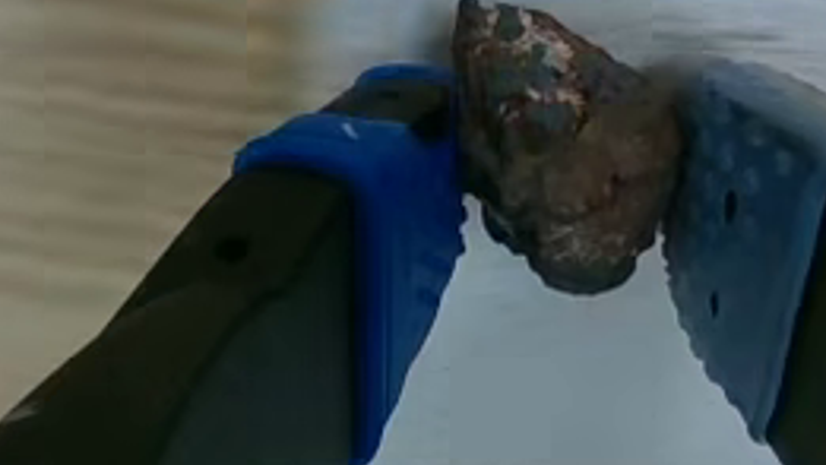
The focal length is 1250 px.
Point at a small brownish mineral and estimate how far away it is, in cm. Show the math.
Location: (564, 134)
Edges: (459, 93), (659, 219)
Apparent span = √((659 - 459)² + (219 - 93)²) = 236 px
Actual span ≈ 2.5 cm
Depth = focal length × actual span / apparent span = 1250 × 2.5 / 236 = 13.2 cm
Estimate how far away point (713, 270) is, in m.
0.128
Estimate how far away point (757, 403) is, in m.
0.121
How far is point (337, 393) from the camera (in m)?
0.114
